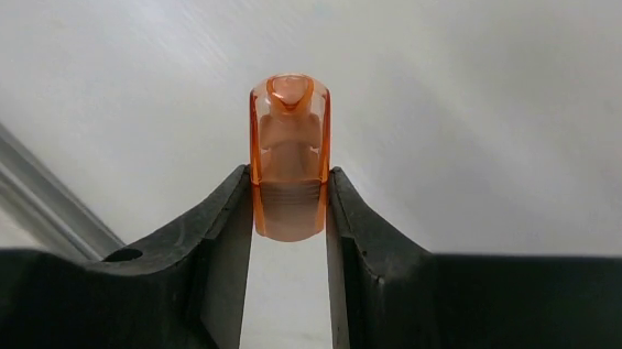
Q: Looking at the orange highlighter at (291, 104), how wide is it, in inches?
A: 0.9
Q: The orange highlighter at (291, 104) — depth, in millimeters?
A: 116
